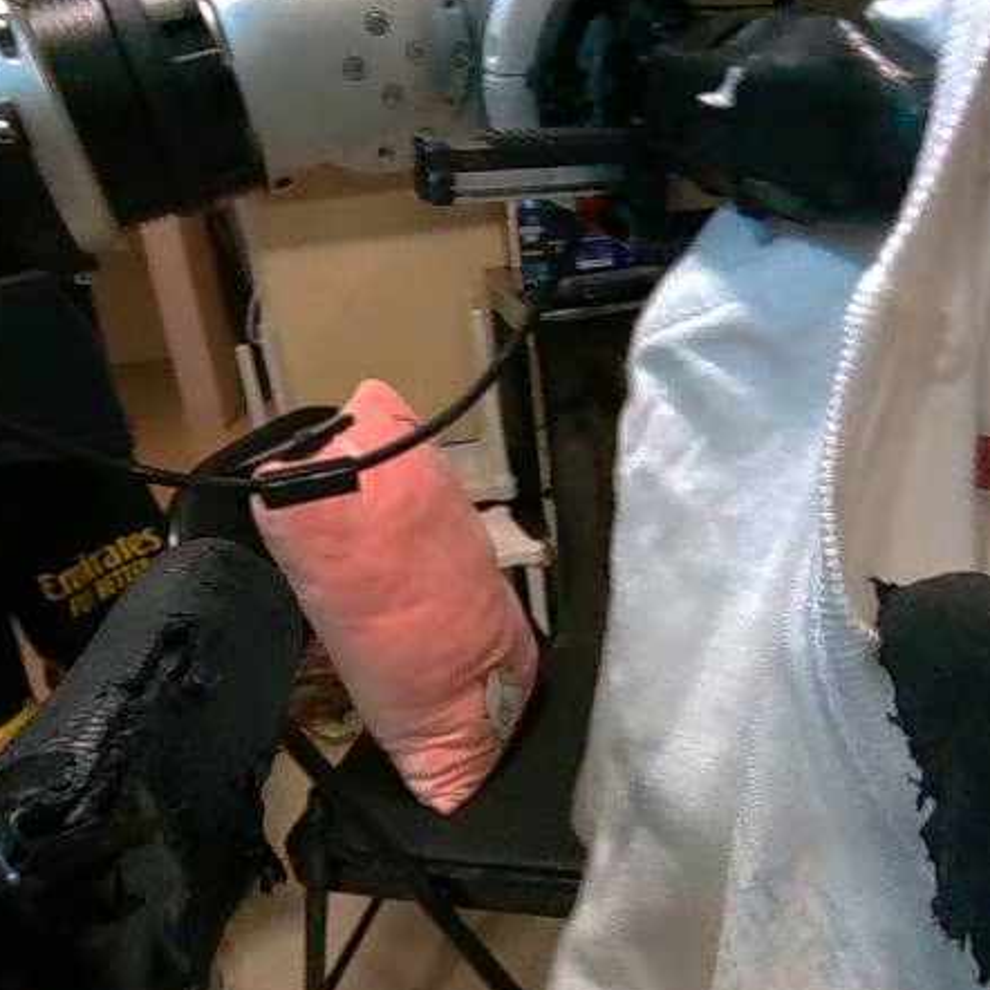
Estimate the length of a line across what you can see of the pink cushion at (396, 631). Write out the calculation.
Physical size ≈ 19.2 cm
Edges: (335, 665), (505, 573)
Size in the image = √((505 − 335)² + (665 − 573)²) = 193 px
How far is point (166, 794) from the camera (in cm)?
6.6
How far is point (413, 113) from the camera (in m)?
0.23
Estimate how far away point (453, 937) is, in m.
0.83
